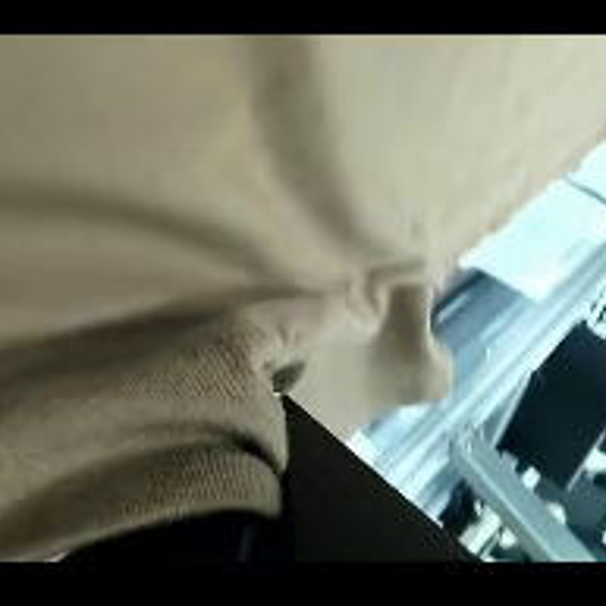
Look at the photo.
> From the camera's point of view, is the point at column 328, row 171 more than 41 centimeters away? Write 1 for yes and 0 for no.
0
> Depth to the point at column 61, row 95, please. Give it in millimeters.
Approximately 122 millimeters.
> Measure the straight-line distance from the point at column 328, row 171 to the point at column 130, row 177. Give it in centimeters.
Approximately 7.2 centimeters.
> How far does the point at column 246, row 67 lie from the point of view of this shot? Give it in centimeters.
Approximately 15.5 centimeters.
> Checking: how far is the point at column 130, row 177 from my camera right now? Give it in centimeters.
Approximately 14.5 centimeters.
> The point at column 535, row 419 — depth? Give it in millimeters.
Approximately 660 millimeters.
